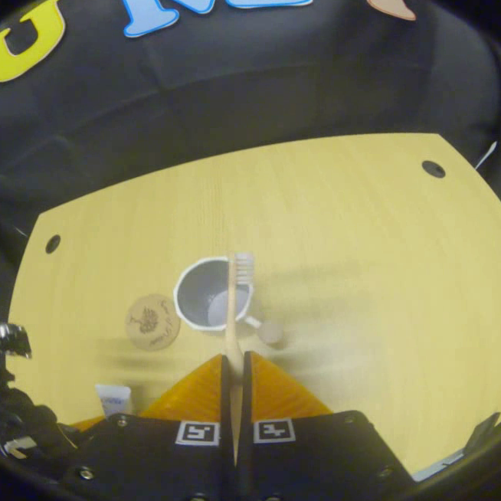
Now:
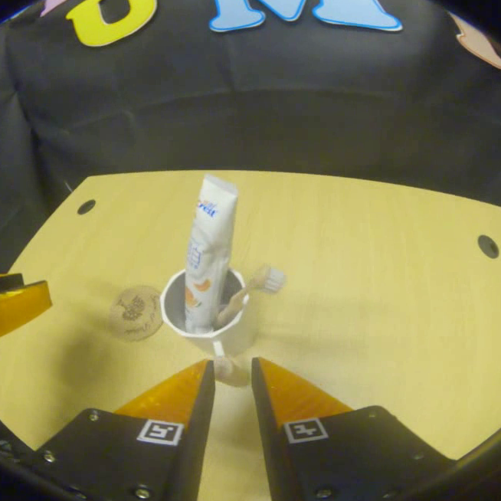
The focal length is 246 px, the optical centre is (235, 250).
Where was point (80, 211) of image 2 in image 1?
[47, 249]
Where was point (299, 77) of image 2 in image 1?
[220, 63]
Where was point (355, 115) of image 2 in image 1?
[281, 86]
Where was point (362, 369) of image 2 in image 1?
[371, 305]
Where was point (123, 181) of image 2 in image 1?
[77, 205]
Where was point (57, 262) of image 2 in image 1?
[50, 304]
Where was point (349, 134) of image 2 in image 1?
[280, 104]
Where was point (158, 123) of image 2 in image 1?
[94, 139]
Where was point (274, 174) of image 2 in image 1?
[220, 157]
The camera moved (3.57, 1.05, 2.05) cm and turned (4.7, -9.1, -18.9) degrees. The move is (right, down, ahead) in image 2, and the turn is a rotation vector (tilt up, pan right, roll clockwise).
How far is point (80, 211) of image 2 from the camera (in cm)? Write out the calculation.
Same point in image 1: (47, 249)
Lens distortion: too large to triangulate
Depth by eye ≈ 54.4 cm
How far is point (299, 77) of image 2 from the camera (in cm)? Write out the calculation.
Same point in image 1: (220, 63)
Lens distortion: too large to triangulate
Depth by eye ≈ 33.4 cm
